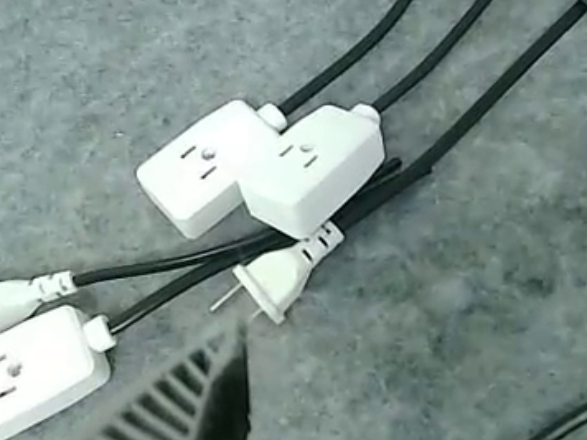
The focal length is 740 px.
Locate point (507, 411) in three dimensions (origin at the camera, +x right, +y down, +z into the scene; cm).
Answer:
(6.9, 6.2, 23.8)

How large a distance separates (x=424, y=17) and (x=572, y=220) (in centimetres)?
10.1

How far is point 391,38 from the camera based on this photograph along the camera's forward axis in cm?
29.4

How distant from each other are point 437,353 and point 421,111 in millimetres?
92

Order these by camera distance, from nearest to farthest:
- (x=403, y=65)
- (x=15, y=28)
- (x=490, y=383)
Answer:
1. (x=490, y=383)
2. (x=403, y=65)
3. (x=15, y=28)

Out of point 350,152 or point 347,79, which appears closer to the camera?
point 350,152

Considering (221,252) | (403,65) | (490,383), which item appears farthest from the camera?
(403,65)

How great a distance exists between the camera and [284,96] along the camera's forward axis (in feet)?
0.962

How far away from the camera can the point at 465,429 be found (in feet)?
0.780

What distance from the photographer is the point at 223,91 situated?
29.9 cm

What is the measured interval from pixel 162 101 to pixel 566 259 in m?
0.166

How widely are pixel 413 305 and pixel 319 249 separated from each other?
3.8 cm

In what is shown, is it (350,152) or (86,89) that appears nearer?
(350,152)

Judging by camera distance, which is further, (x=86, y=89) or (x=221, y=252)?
(x=86, y=89)

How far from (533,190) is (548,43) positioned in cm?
6.0

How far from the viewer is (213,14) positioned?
1.027 ft

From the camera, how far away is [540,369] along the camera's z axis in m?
0.240

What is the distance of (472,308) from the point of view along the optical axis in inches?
9.87

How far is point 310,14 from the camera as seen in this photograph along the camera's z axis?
0.305m

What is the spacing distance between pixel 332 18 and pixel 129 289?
0.440 ft

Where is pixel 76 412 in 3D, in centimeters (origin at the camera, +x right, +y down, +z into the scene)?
(-7.5, 6.7, 26.3)

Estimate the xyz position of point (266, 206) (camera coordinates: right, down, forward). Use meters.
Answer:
(-0.009, -0.004, 0.252)

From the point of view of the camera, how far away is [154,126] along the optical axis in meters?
0.298
